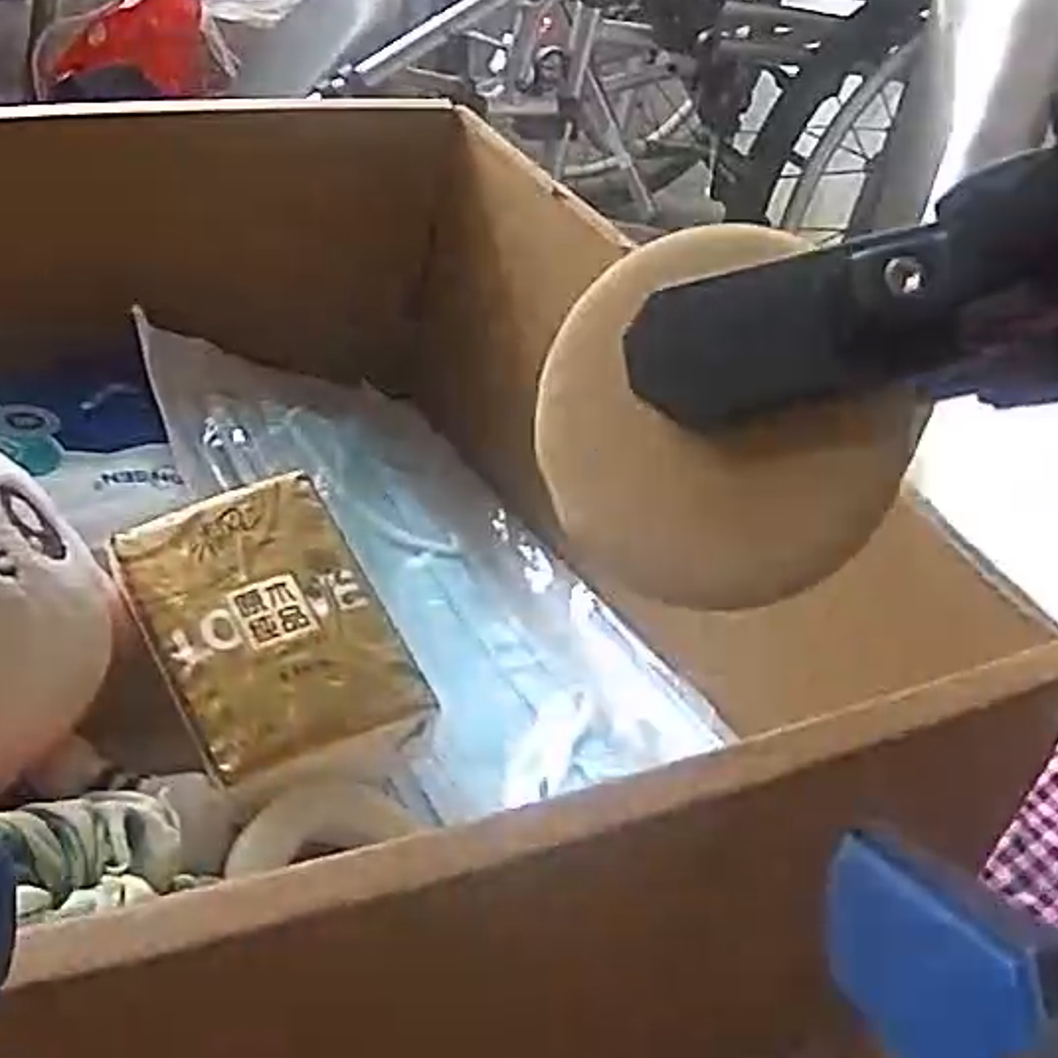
Which half of the photo would you search to find the part of the cardboard box at (329, 1029), right or left?
left
A person stands in front of the camera, facing it. Which of their hands, right or left, is nearer to the gold tissue packet at (269, 627)?
right
